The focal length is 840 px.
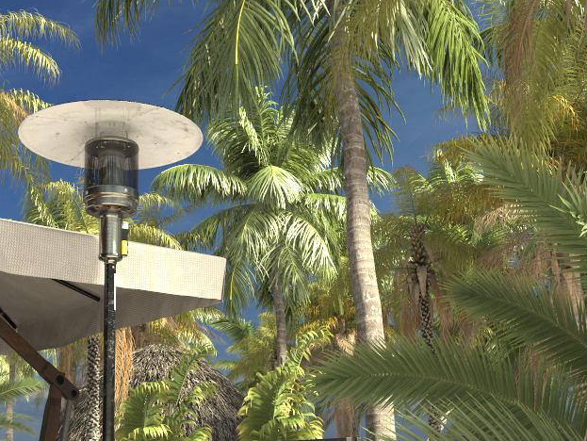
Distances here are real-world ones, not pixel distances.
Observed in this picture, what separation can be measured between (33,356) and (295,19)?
36.3 feet

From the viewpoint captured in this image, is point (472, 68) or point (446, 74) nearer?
point (472, 68)

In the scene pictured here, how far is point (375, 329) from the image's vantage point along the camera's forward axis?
11344mm

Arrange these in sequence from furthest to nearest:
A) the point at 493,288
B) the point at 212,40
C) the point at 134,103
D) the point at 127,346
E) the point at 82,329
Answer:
the point at 127,346 → the point at 212,40 → the point at 493,288 → the point at 82,329 → the point at 134,103

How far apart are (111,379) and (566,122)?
55.9 ft

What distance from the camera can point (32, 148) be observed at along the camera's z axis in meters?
3.26

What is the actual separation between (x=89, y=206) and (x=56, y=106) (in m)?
0.38

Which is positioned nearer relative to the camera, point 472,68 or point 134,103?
point 134,103

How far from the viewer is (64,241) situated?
3446 mm

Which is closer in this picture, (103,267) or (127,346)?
(103,267)

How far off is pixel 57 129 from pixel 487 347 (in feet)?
88.9

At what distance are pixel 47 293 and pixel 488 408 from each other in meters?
2.63

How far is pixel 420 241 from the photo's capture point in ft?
67.0

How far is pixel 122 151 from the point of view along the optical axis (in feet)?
10.1

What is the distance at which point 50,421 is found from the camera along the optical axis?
174 inches

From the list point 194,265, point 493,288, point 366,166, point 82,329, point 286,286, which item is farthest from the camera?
point 286,286

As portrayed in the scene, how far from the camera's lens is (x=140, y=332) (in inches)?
1127

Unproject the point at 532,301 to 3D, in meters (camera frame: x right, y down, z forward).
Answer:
(1.51, 0.51, 5.38)

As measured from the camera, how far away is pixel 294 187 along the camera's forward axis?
2668 cm

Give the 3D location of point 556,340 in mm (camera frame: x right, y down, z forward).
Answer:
(1608, 740, 5224)

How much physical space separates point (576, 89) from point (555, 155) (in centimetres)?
141

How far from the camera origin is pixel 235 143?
2966 cm

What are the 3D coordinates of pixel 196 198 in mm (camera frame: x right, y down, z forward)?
(-3447, -782, 29523)
